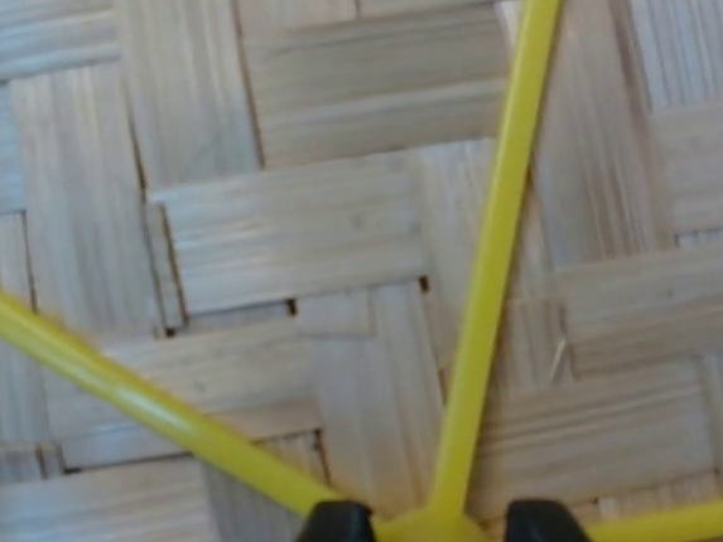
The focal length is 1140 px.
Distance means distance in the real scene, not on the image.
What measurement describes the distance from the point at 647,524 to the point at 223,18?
68mm

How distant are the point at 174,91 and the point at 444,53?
0.028 m

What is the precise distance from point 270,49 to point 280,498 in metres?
0.045

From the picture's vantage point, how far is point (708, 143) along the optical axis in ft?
0.396

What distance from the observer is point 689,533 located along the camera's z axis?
0.119 m

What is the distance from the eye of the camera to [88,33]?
11.6 cm

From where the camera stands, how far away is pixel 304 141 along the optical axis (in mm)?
117

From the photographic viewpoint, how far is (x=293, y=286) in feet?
0.384

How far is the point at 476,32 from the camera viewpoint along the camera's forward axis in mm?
118

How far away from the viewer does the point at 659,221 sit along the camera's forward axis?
12.1cm

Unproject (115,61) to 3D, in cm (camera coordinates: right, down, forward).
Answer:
(-2.4, -2.1, 11.6)

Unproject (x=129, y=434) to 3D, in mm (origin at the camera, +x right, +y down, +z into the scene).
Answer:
(-23, 16, 116)

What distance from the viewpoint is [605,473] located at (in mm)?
118

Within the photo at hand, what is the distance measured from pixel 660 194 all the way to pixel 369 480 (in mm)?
43

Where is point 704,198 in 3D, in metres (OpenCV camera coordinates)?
(0.036, -0.008, 0.121)

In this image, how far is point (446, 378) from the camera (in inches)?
4.57
